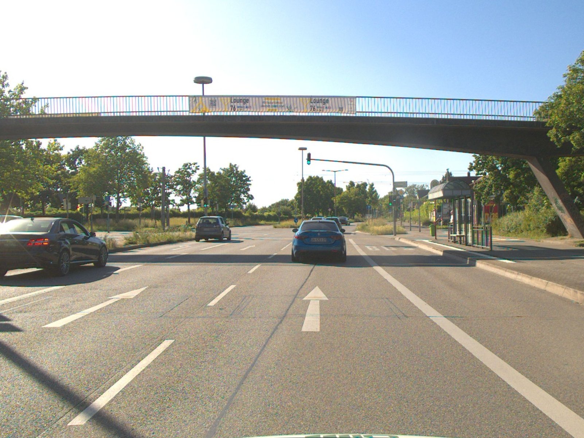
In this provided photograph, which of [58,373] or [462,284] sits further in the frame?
[462,284]

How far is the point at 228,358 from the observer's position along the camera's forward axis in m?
6.75

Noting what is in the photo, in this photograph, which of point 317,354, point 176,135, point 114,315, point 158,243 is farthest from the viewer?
point 158,243

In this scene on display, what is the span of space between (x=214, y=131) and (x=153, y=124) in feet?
9.79

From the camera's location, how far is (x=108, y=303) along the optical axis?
1115 cm

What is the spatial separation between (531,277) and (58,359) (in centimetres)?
1083

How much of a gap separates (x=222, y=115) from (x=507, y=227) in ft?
69.8

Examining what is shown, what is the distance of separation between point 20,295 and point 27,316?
2893 millimetres

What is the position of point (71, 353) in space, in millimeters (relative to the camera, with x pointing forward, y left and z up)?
(7115, 2599, -1511)

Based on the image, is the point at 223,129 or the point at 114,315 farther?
the point at 223,129

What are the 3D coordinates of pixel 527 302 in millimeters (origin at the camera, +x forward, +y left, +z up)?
(10331, -4209, -1423)

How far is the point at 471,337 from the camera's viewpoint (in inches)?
300

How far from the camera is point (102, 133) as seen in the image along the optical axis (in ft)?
98.0

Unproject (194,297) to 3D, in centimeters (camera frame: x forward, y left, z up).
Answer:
(1170, 191, -147)

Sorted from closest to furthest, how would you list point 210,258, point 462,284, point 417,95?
point 462,284 → point 210,258 → point 417,95

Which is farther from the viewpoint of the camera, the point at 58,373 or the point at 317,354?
the point at 317,354

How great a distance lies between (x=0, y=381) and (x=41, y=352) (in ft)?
4.18

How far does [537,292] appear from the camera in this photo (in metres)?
11.8

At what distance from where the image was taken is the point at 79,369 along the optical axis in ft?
20.9

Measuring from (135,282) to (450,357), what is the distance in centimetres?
975

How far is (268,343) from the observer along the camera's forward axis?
7.46m

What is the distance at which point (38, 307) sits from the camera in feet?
35.6

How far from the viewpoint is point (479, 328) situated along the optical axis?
8292 mm
